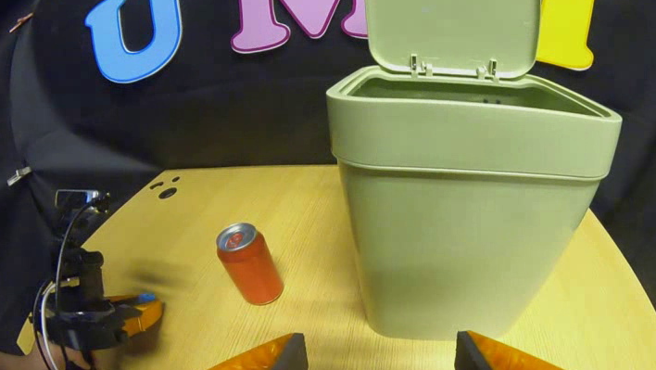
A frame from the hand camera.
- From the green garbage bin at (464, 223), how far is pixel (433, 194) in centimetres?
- 3.3 cm
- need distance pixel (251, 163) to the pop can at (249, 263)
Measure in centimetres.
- 45.7 cm
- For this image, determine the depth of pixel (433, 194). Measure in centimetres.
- 16.5 cm
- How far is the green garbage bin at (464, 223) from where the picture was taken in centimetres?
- 17.1 cm
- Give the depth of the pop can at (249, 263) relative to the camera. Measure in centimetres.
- 32.9 cm
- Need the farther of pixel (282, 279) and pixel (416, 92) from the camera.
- pixel (282, 279)
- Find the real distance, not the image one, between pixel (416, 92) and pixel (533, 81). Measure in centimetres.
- 13.4 cm
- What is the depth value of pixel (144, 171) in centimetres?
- 83.5 cm
